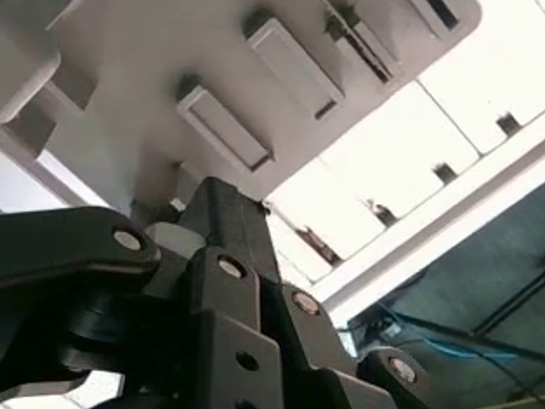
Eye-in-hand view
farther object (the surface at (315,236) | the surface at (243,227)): the surface at (315,236)
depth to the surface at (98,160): 14.4in
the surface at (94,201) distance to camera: 15.2in
